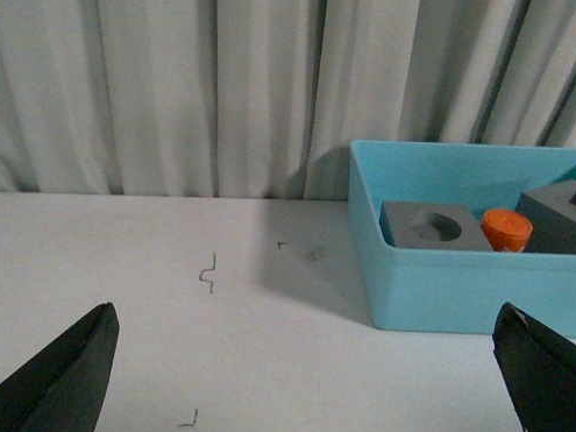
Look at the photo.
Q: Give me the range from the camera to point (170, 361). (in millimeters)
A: 416 millimetres
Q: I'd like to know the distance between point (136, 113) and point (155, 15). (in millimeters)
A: 123 millimetres
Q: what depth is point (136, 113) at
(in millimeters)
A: 571 millimetres
